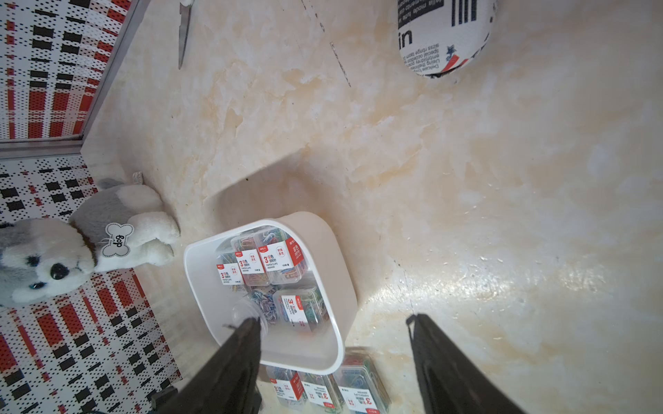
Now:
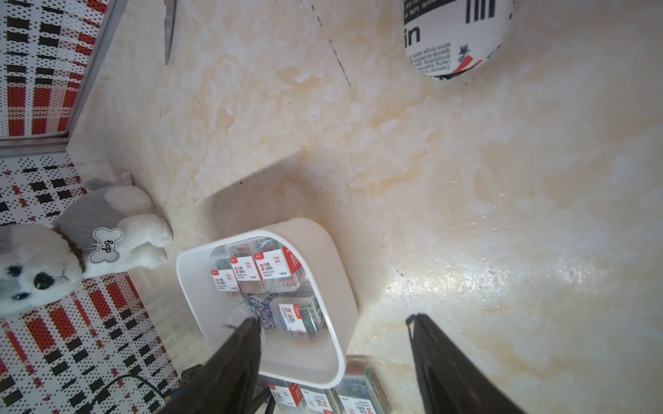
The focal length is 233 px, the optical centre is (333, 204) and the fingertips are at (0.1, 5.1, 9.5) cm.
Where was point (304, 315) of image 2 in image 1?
[305, 306]
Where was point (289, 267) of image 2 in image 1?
[291, 259]
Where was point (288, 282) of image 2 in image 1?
[291, 274]
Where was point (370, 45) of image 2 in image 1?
[368, 48]
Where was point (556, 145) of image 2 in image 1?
[539, 137]
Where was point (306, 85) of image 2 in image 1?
[310, 86]
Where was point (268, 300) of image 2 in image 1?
[271, 293]
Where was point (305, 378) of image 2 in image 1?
[305, 365]
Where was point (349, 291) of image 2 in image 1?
[349, 282]
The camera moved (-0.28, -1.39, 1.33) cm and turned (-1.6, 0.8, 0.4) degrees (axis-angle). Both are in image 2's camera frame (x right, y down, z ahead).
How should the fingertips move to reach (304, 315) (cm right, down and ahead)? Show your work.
In image 1: (305, 306)
Lens distortion: small
Without the rotation = (305, 306) rotated by (1.6, -0.8, -0.4) degrees = (303, 299)
Disparity in y = 299 − 315 = -16 px
Pixels from centre = 299 − 204 = 95 px
Depth = (focal length × move down − pixels from centre × move ahead) / disparity = (233 × (-1.39) − 95 × 1.33) / (-16) = (-323.87 − 126.35) / (-16) = -450.22 / (-16) = 28.1 cm
Right of the camera ≈ -3.5 cm
Down from the camera ≈ 12.6 cm
Offset = (right, down, depth) − fingertips = (-3.5, 12.6, 28.1) − (0.1, 5.1, 9.5) = (-3.6, 7.5, 18.6) cm
Would the fingertips close on that exact spot? no
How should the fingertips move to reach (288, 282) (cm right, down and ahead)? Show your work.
In image 1: (291, 274)
Lens distortion: small
Without the rotation = (291, 274) rotated by (1.6, -0.8, -0.4) degrees = (288, 267)
Disparity in y = 267 − 282 = -15 px
Pixels from centre = 267 − 204 = 63 px
Depth = (focal length × move down − pixels from centre × move ahead) / disparity = (233 × (-1.39) − 63 × 1.33) / (-15) = (-323.87 − 83.79) / (-15) = -407.66 / (-15) = 27.2 cm
Right of the camera ≈ -5.2 cm
Down from the camera ≈ 8.6 cm
Offset = (right, down, depth) − fingertips = (-5.2, 8.6, 27.2) − (0.1, 5.1, 9.5) = (-5.3, 3.5, 17.7) cm
Would the fingertips close on that exact spot? no
